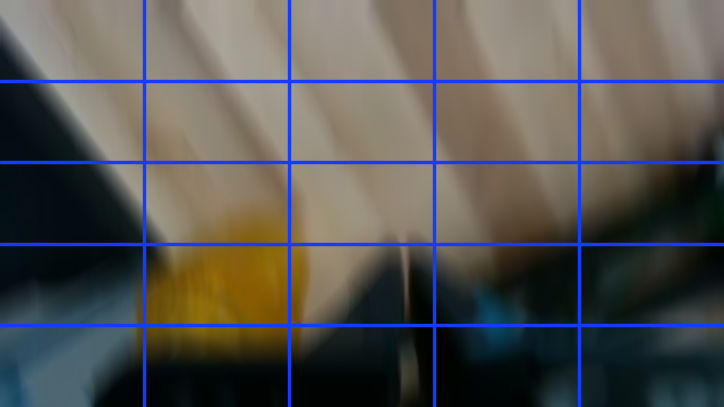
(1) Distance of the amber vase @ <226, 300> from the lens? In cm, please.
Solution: That's 14.9 centimeters.
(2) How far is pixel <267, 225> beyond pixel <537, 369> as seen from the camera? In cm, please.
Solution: About 19.0 centimeters.
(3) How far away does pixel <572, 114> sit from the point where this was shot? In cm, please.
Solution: Maybe 20.7 centimeters.
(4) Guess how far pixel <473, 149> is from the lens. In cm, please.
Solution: Roughly 21.4 centimeters from the viewpoint.
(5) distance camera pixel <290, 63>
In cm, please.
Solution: Looks like 20.4 centimeters.
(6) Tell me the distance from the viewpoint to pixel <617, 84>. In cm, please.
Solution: Its depth is about 20.2 centimeters.
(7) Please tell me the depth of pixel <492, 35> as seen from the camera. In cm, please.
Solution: 19.7 centimeters, roughly.
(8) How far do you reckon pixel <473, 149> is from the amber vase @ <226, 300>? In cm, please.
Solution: Estimated: 15.3 centimeters.
